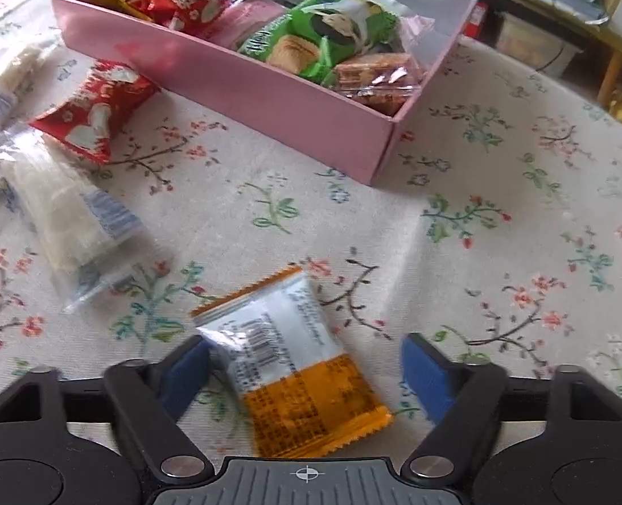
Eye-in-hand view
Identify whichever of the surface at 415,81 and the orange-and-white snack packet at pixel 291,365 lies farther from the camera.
surface at 415,81
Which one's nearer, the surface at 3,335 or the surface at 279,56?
surface at 3,335
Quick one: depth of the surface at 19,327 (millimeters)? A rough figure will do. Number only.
148
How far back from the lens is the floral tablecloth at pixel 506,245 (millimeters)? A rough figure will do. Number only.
200
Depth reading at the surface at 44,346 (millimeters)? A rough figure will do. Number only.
146
